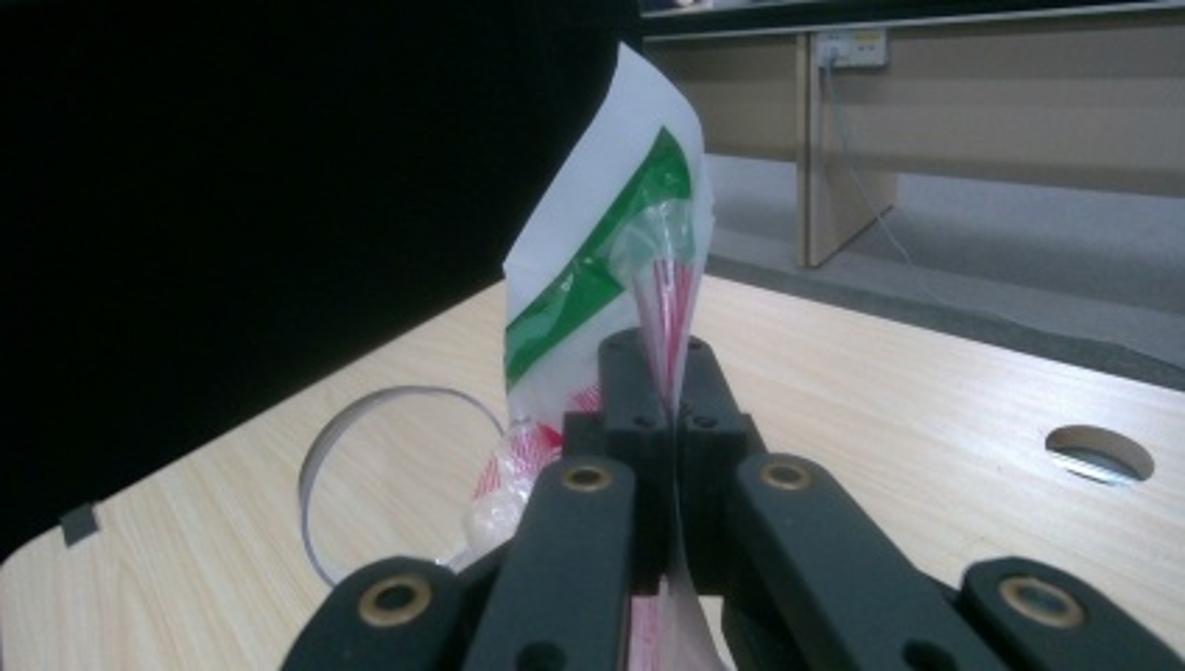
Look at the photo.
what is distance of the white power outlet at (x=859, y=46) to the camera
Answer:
58 inches.
